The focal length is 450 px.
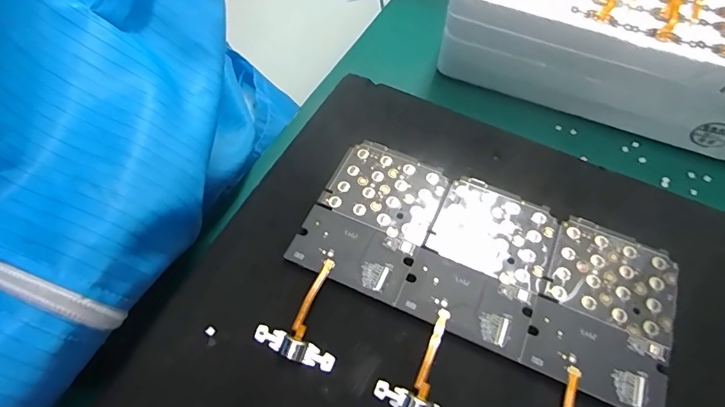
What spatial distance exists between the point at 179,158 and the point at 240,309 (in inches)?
2.77

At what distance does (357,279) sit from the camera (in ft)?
0.67

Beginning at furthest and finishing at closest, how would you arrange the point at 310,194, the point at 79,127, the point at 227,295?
the point at 310,194 → the point at 227,295 → the point at 79,127

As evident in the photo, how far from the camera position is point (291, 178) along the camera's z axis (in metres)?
0.23

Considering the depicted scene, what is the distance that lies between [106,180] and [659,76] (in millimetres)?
278

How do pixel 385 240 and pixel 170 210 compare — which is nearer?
pixel 170 210

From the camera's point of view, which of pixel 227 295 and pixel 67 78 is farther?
pixel 227 295

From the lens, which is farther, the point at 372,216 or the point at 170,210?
the point at 372,216

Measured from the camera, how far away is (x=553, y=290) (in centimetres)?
20.2

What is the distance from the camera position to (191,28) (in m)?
0.20

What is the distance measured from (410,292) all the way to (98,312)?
12.2 cm

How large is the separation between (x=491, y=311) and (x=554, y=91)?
0.16 meters

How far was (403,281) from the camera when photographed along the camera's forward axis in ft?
0.67

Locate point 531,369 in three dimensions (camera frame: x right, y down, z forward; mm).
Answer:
(69, 68, 185)

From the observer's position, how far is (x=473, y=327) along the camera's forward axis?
0.19 metres

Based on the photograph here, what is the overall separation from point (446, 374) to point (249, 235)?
109 mm

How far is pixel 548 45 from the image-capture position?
0.26m

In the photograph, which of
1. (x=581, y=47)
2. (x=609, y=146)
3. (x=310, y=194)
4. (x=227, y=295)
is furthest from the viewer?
(x=609, y=146)

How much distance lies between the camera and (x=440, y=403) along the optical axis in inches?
7.02

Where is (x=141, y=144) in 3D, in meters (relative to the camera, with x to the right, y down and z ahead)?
(-0.086, -0.023, 0.176)

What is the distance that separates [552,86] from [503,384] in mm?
191

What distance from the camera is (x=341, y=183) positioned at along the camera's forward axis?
0.760 feet

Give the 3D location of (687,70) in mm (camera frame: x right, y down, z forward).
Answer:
(172, -70, 239)
